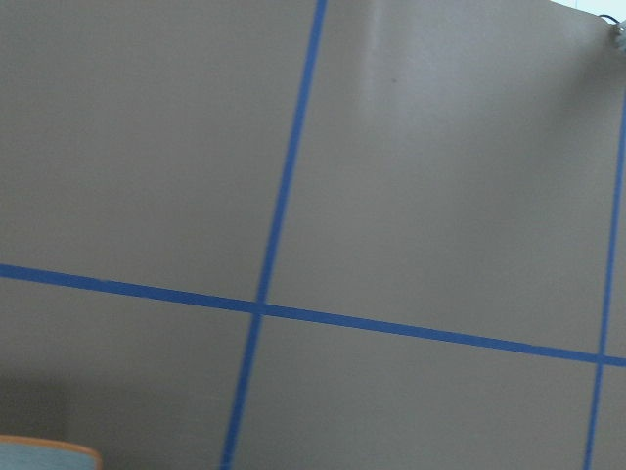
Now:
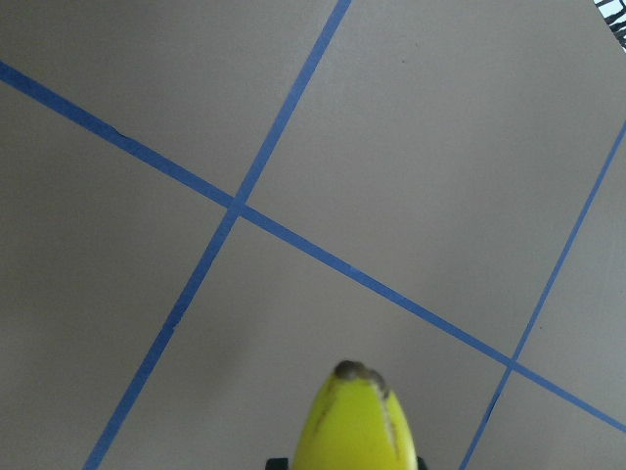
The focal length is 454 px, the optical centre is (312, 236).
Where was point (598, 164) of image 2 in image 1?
out of view
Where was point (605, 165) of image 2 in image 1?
out of view
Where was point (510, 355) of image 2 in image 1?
out of view
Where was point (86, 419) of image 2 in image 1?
out of view
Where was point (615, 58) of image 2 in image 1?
out of view
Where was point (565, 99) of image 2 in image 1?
out of view
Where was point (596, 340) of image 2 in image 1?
out of view
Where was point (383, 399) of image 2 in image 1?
out of view
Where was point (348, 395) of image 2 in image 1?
out of view
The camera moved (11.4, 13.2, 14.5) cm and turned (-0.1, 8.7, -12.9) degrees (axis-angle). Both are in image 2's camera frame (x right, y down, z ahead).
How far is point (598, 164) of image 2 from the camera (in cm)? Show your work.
Match in image 1: out of view, so can't triangulate
Estimated depth ~ 56.0 cm
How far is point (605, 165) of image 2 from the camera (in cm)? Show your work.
Match in image 1: out of view, so can't triangulate
Estimated depth ~ 56.9 cm
